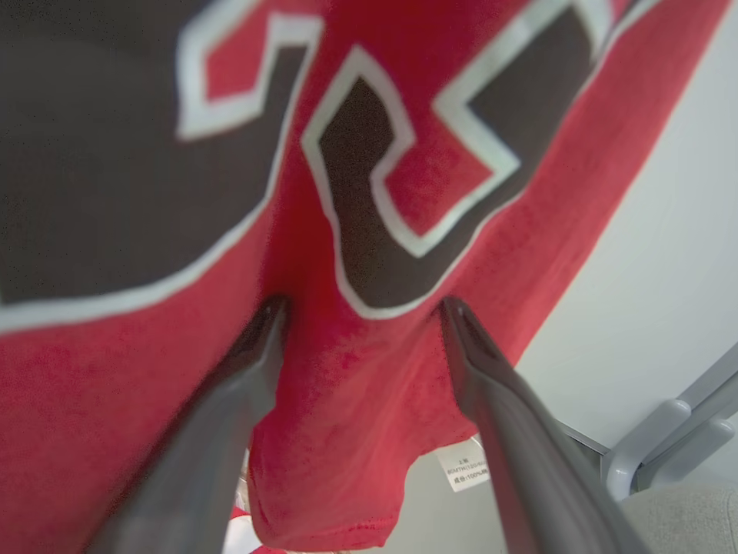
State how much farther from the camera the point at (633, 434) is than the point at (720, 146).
180 millimetres
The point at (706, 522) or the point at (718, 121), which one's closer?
The point at (706, 522)
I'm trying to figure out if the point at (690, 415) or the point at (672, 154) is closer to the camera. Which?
The point at (672, 154)
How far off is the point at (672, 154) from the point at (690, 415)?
430 millimetres
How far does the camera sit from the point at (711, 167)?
491 millimetres
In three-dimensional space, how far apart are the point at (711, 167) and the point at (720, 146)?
26 millimetres
